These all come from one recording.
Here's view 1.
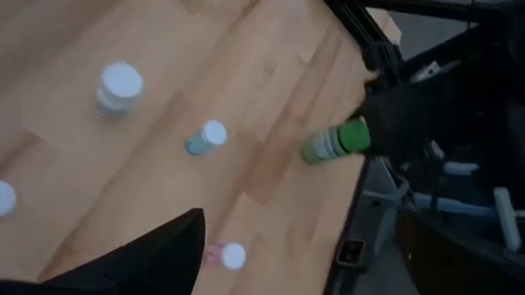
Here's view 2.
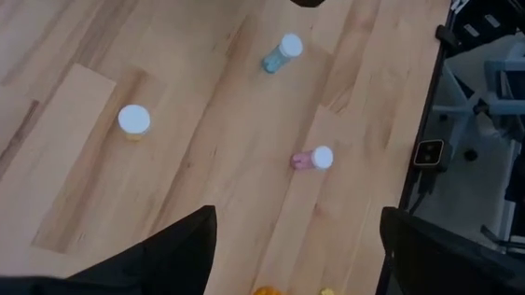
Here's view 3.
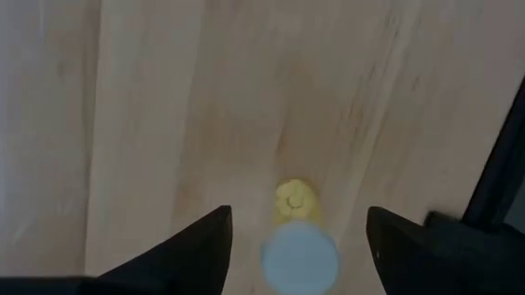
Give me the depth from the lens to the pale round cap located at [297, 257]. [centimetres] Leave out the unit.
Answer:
9.8
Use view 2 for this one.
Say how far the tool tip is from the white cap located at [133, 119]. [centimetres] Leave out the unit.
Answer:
21.5
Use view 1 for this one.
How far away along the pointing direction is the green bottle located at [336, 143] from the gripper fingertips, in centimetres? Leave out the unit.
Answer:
31.7
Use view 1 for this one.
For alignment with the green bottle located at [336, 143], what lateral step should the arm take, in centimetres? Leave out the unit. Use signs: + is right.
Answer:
+7.2
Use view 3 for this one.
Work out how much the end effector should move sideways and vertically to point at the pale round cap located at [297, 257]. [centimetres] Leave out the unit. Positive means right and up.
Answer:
(-0.3, -0.4)
